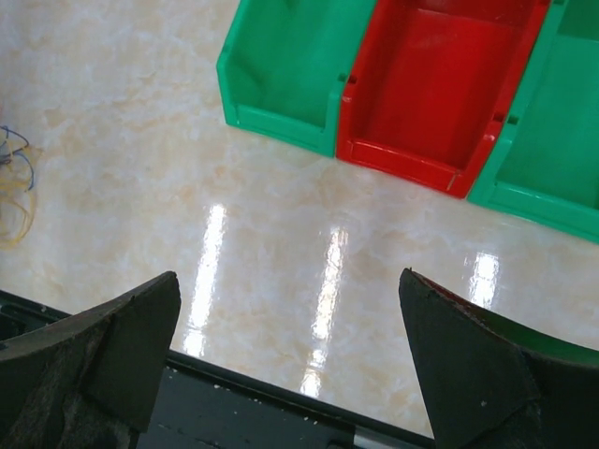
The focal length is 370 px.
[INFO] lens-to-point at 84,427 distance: 81 millimetres
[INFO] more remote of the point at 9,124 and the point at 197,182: The point at 9,124
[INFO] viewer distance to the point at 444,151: 343 millimetres
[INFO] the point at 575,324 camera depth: 308 millimetres
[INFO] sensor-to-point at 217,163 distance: 410 millimetres
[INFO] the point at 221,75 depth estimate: 333 millimetres
